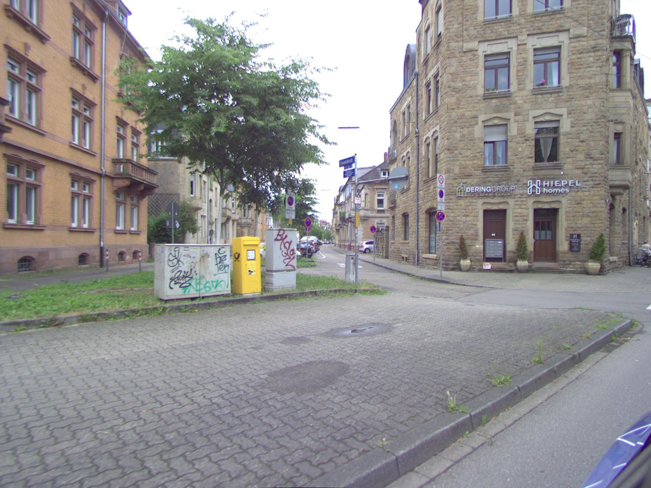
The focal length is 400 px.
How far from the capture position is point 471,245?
68.3ft

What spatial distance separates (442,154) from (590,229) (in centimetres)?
763

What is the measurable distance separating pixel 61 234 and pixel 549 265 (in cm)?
2247

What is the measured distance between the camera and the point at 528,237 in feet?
64.7

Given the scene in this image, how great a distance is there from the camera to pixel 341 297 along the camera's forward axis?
30.9 ft

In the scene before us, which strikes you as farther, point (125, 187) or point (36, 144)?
point (125, 187)

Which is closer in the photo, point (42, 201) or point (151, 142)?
point (151, 142)

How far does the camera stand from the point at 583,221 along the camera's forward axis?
19.5 m

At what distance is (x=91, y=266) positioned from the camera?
764 inches

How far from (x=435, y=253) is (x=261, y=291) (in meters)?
15.5

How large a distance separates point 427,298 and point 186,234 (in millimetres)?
30205

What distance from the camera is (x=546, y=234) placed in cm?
2054

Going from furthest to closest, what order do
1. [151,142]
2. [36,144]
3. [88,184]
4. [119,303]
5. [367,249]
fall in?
[367,249] → [88,184] → [36,144] → [151,142] → [119,303]

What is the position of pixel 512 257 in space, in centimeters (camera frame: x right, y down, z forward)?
(915, 62, 2035)

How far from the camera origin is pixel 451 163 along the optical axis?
21026 millimetres

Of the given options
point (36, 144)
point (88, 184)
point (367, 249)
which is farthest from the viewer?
point (367, 249)

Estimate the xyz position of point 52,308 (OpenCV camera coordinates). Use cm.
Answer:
(-444, 101, 636)

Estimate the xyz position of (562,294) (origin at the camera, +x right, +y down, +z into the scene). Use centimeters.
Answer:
(721, 147, 1272)

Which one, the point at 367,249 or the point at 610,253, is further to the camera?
the point at 367,249

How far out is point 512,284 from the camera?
15.8m

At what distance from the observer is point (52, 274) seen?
52.7ft

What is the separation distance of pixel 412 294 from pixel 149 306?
7.07 metres

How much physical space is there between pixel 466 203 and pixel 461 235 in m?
1.58
